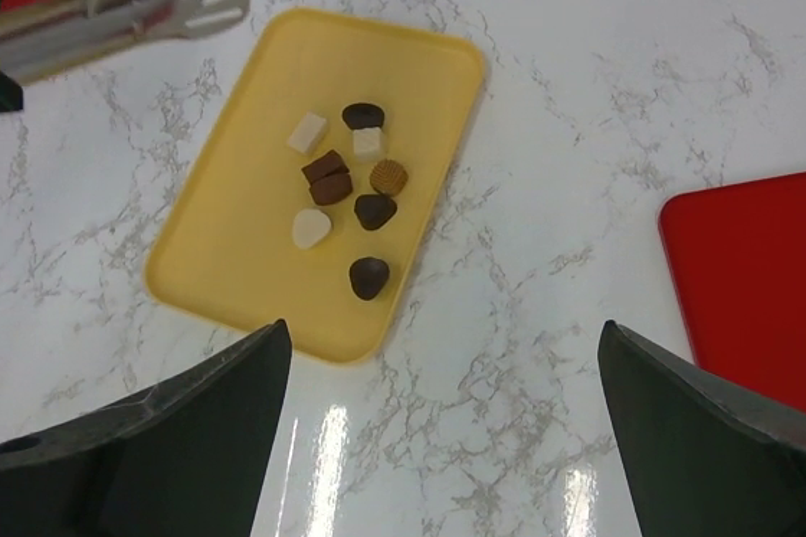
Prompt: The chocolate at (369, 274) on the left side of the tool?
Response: Yes.

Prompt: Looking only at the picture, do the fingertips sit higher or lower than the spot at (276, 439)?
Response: The fingertips are higher in the picture.

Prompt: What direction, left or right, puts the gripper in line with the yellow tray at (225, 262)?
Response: Easy: left.

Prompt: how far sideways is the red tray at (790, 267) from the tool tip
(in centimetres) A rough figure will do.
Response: About 26 centimetres to the right.

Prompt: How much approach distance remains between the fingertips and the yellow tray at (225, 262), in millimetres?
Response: That'd be 226 millimetres.

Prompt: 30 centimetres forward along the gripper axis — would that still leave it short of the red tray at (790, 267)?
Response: No.

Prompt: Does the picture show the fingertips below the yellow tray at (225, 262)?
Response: Yes.

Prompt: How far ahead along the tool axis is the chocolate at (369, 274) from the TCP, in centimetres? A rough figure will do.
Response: About 19 centimetres along the axis.

